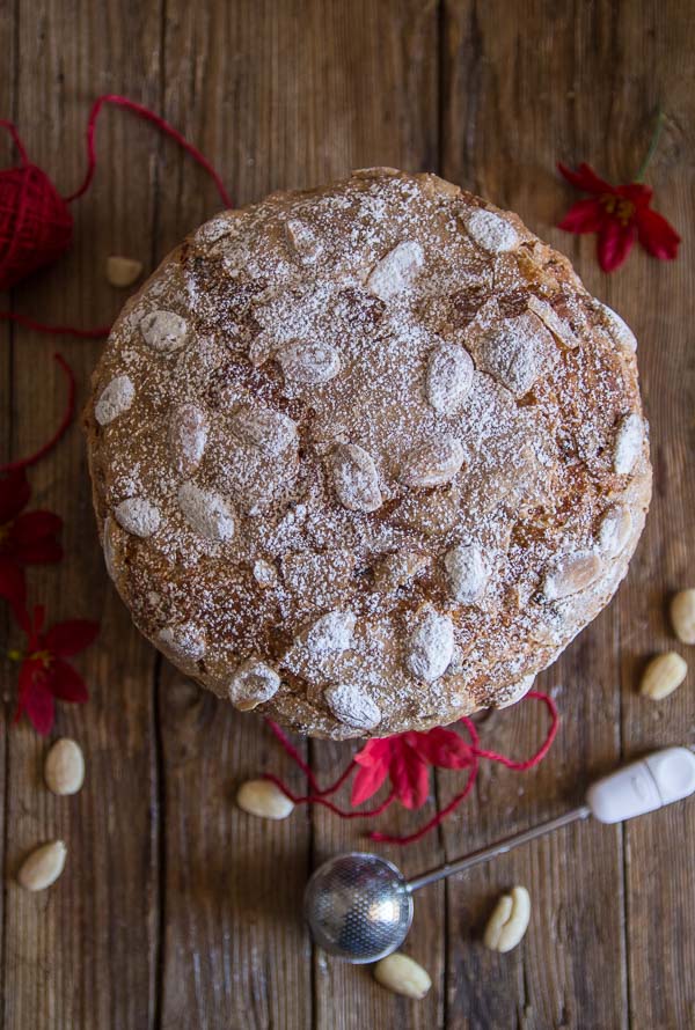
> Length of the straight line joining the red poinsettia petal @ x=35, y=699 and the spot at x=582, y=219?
About 29.1 centimeters apart.
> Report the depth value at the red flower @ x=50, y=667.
The camera is 54.2 centimeters from the red flower @ x=50, y=667.
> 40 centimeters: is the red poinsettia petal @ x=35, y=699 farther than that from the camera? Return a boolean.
True
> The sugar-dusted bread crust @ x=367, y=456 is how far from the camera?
Estimated at 45.0 centimeters.
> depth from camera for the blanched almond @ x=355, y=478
Close to 44.9 centimeters.
